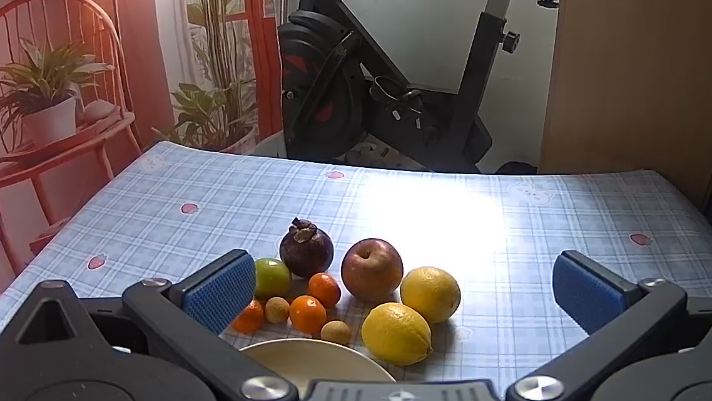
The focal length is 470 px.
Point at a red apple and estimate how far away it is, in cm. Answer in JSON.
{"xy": [372, 268], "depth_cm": 45.9}
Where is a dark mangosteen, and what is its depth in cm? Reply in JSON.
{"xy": [306, 247], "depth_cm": 49.2}
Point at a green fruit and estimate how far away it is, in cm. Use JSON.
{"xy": [272, 276], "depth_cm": 46.3}
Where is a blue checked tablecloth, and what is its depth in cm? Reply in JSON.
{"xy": [530, 227], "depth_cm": 59.4}
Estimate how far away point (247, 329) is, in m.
0.43
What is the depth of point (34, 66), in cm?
77.2
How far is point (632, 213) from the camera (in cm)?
60.6
